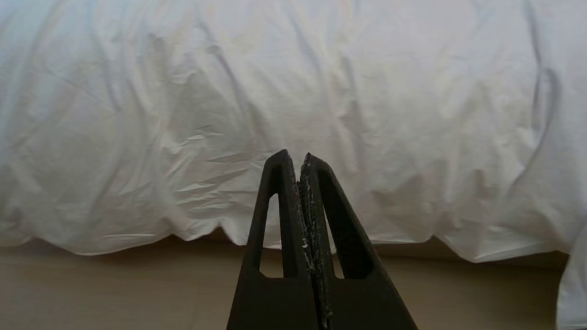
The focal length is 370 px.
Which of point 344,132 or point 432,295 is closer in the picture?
point 344,132

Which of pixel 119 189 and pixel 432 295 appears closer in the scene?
pixel 119 189

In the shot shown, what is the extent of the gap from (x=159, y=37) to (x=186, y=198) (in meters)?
0.28

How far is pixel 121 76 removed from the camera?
59.1 cm

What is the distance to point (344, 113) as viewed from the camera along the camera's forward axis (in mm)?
566

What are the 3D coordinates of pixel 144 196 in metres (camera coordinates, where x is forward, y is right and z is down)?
(0.652, -0.268, 0.056)

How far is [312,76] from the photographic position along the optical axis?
0.56 meters

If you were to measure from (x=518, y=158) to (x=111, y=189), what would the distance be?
67.2 cm

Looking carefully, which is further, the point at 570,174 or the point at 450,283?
the point at 450,283

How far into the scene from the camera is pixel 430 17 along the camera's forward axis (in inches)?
23.69

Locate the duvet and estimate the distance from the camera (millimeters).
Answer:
[271,87], 566 millimeters

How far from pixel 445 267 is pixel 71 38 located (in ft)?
3.09

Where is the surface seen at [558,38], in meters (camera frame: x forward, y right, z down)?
(0.563, 0.380, -0.181)

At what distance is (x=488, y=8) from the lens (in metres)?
0.61

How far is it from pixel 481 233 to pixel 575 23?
34.4cm

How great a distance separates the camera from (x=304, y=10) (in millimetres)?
614

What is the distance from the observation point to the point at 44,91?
60.3cm

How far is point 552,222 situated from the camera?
60.8 cm
